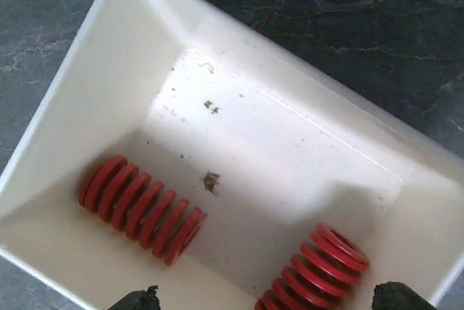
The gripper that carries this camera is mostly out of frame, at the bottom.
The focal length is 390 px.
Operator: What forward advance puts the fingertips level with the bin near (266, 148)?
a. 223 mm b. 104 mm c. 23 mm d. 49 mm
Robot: b
